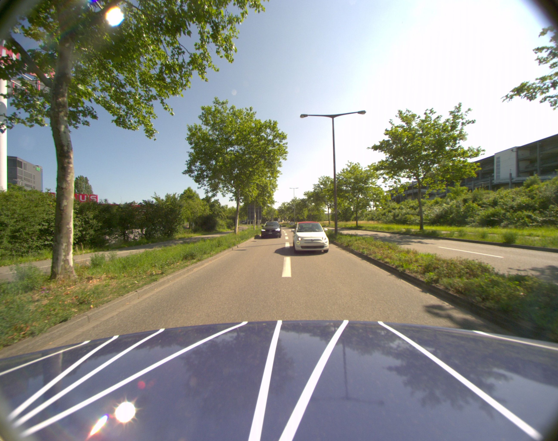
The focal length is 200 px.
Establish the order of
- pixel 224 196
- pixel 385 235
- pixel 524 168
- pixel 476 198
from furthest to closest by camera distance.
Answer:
pixel 524 168
pixel 476 198
pixel 224 196
pixel 385 235

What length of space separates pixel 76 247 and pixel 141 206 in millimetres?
5862

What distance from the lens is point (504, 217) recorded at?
22255 mm

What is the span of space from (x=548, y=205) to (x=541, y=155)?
52797mm

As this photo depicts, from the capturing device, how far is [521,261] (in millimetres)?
7022

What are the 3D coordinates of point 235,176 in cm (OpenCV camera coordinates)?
(-362, -374, 1604)

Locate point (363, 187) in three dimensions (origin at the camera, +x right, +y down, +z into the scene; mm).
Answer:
(13759, -5807, 32435)

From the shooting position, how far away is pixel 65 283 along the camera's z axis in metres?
4.47

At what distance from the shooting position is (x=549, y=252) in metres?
8.18

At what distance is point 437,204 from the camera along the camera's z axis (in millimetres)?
40792

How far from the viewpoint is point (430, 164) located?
16.8m

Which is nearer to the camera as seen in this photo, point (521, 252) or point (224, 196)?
point (521, 252)

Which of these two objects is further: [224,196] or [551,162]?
[551,162]

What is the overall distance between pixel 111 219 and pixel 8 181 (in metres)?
21.6

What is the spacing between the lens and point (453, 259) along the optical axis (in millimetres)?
7552

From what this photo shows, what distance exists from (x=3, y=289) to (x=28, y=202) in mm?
7700

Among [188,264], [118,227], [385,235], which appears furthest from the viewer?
[385,235]

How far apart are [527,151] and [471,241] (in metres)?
76.1

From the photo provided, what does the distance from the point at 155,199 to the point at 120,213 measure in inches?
288

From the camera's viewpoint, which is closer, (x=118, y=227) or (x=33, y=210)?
(x=33, y=210)

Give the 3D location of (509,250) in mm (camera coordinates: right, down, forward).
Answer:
(10976, 1309, 9374)

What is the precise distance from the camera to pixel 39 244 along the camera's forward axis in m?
9.55

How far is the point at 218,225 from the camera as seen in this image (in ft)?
110
